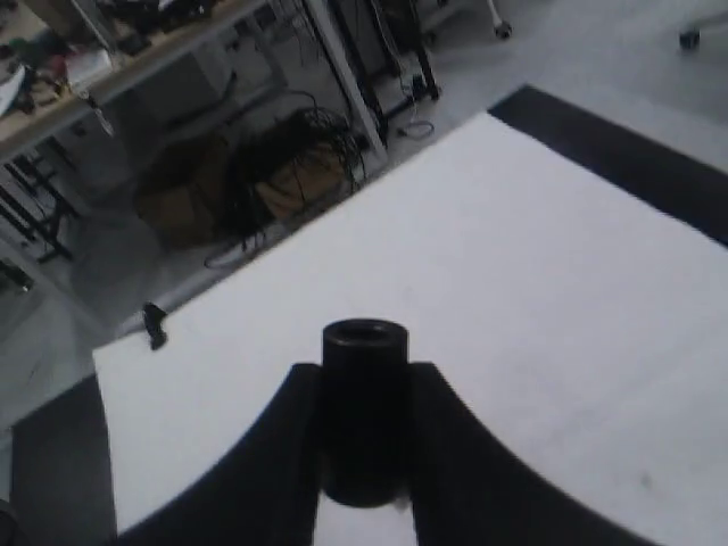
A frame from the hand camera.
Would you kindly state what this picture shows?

The picture shows a black cylindrical object at a dark gripper above a broad white surface, with a cluttered room in the background.

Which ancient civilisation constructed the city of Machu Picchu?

Machu Picchu was constructed by the Inca civilisation.

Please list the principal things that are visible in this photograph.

White surface, black cylindrical object, dark gripper, boxes, cables, wooden-topped table

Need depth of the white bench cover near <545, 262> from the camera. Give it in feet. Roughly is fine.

2 feet.

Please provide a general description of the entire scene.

A tilted, slightly blurred view looks across a large white surface with dark areas at its edges, while a dark gripper and a black cylindrical object occupy the lower foreground. Beyond the surface, brown boxes and tangled cables rest on a grey floor. A table with a wooden-coloured top and assorted items on it stands at the upper left.

